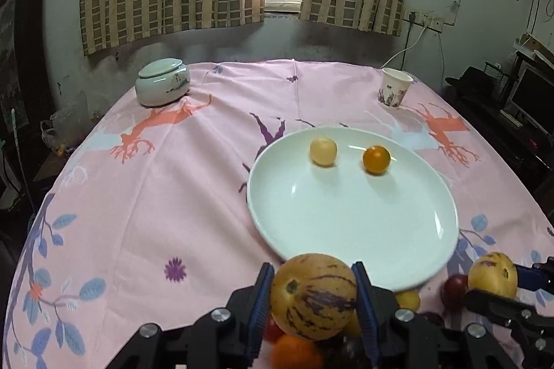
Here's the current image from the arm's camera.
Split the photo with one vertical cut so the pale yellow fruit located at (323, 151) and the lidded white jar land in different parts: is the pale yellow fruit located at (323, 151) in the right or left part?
Right.

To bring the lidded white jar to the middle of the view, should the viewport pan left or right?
Left.

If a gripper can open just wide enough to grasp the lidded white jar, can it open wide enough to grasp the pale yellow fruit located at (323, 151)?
Yes.

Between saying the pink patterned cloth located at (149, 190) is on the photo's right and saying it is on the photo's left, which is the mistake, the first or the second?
The first.

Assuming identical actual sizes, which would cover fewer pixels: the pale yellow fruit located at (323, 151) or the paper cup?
The paper cup.

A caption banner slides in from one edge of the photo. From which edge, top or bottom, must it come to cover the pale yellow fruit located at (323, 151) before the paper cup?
Bottom.

